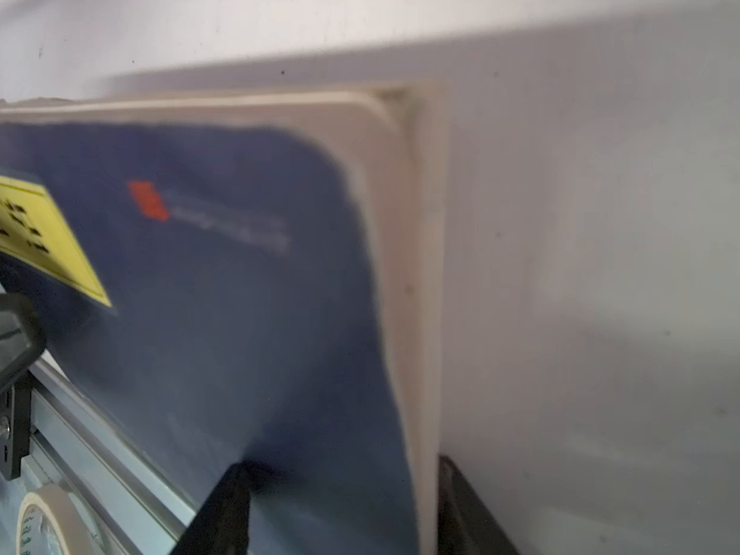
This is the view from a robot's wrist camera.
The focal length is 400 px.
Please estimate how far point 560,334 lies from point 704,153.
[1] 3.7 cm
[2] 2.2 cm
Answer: [1]
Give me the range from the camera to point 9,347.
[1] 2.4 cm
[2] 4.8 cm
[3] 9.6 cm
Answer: [3]
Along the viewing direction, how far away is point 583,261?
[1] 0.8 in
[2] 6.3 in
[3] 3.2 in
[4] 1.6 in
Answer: [3]
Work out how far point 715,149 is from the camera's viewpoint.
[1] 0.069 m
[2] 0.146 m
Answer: [1]
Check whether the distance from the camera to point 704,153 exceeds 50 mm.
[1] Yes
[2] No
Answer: [1]
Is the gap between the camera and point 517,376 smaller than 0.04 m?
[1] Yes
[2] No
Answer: [2]
